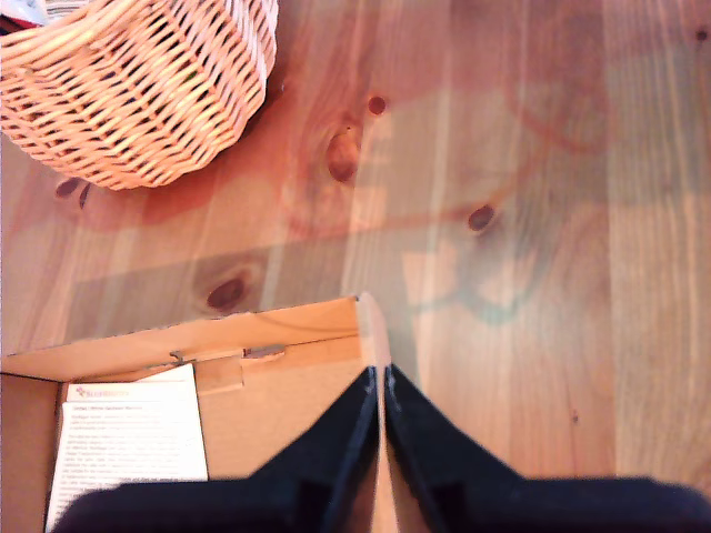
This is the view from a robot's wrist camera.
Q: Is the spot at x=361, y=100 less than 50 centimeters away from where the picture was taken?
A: Yes.
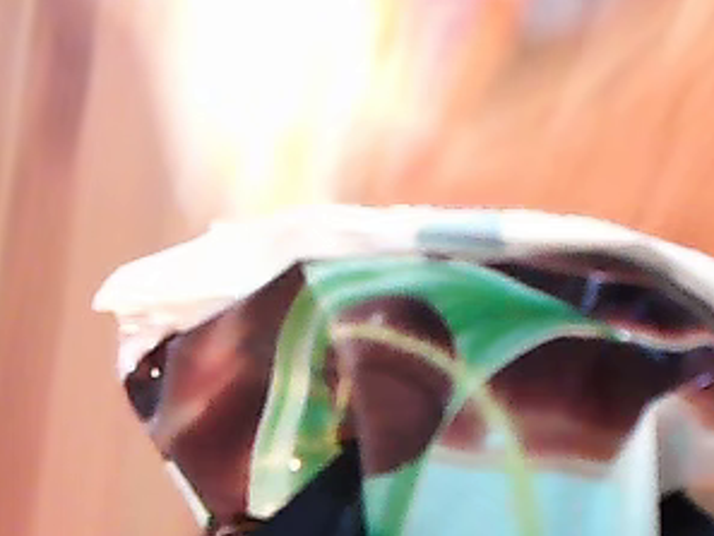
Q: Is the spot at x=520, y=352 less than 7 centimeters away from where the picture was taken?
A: No.
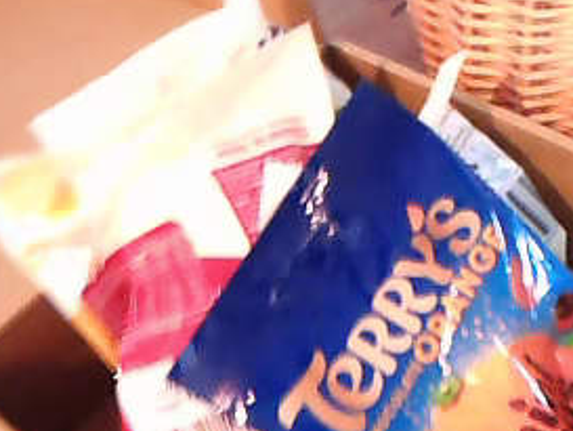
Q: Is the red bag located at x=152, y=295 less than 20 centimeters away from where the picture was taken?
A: No.
